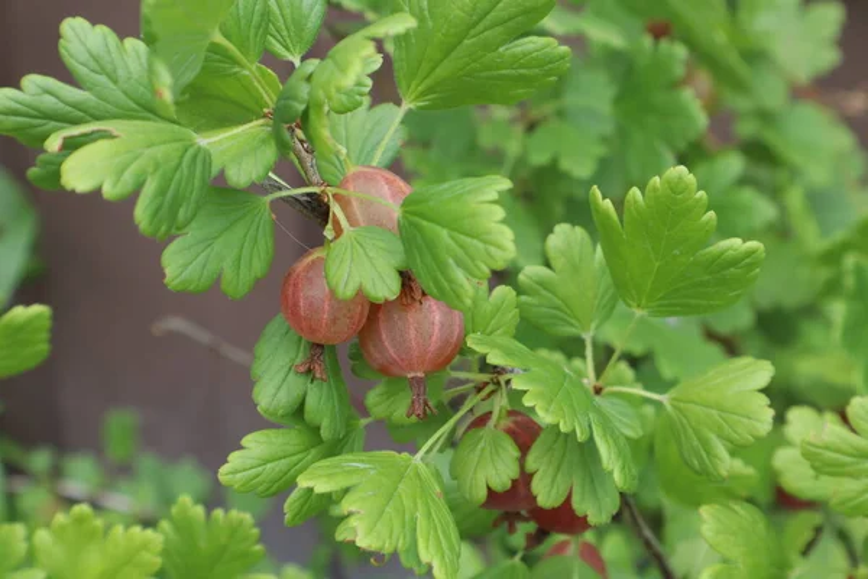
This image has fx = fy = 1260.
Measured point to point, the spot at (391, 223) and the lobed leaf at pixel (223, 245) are three centimetres apart.
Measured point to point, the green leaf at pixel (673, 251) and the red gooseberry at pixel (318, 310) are eight centimetres apart.
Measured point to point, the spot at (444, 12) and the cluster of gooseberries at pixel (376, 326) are seven centimetres apart.
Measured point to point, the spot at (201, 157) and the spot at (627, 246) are ten centimetres apart.
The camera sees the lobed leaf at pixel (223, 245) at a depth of twenty-six centimetres.
